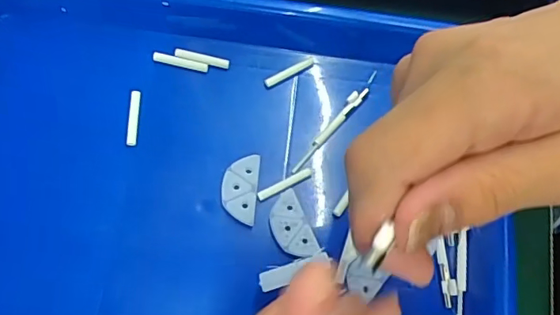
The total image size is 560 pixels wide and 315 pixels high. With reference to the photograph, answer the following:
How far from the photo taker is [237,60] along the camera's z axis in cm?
31.6

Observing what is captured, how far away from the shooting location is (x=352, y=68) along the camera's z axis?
0.320m

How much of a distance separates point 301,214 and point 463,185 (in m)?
0.146

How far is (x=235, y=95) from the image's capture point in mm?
311

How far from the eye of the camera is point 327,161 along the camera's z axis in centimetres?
29.6

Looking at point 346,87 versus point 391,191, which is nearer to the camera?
point 391,191

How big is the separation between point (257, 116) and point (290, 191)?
5.2 centimetres

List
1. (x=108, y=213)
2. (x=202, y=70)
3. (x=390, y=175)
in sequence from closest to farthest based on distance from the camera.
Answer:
(x=390, y=175) < (x=108, y=213) < (x=202, y=70)

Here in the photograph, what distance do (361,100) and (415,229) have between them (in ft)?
0.595

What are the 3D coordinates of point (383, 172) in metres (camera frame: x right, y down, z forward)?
(0.028, 0.004, 0.138)

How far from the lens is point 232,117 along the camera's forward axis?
0.307 m

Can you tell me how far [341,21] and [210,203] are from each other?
0.132 m

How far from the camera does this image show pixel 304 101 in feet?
1.014

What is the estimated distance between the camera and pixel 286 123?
304mm

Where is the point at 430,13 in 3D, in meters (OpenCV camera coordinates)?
(0.101, -0.096, 0.339)

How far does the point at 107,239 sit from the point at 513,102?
0.219m

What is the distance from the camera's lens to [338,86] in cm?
31.5

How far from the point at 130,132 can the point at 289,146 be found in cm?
9.3

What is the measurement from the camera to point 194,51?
0.313 meters

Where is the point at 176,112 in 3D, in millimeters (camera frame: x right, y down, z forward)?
(-62, -27, 304)

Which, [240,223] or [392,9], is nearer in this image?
[240,223]

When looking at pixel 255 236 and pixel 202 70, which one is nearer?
pixel 255 236

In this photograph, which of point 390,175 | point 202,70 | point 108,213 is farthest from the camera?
point 202,70
